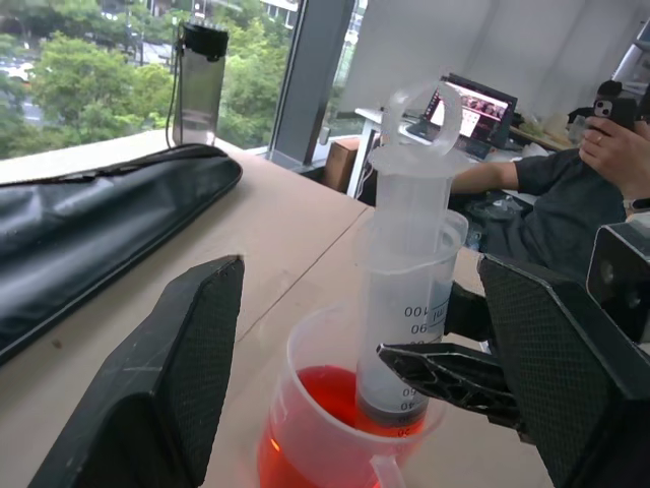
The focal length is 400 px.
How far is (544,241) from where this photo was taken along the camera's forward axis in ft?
3.00

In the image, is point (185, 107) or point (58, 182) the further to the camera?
point (185, 107)

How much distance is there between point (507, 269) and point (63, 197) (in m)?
0.40

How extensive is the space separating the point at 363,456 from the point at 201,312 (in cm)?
15.0

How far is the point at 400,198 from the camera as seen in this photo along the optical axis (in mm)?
152

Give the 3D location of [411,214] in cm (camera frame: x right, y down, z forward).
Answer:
(3.1, -1.4, 15.4)

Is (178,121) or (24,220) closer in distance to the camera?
(24,220)

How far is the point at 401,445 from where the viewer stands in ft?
0.59

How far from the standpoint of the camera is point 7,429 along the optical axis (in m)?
0.23

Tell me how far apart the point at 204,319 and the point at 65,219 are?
34.8 centimetres

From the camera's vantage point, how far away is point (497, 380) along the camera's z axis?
0.15 metres

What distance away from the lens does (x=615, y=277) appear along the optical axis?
154 millimetres

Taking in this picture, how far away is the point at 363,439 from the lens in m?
0.18

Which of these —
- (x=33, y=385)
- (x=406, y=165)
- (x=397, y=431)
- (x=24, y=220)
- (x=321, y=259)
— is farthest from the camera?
(x=321, y=259)

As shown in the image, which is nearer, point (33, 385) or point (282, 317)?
point (33, 385)

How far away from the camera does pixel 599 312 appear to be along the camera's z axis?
6.9 cm

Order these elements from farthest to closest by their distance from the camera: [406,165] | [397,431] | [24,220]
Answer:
[24,220], [397,431], [406,165]

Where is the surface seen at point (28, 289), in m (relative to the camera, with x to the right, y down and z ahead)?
(-0.213, 0.026, 0.277)

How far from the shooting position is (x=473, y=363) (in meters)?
0.16

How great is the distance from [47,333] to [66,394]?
5.7 centimetres

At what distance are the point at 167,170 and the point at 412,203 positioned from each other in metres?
0.39

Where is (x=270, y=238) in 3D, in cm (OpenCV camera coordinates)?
(-7.2, -1.5, 47.7)

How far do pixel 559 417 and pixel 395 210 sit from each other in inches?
3.84
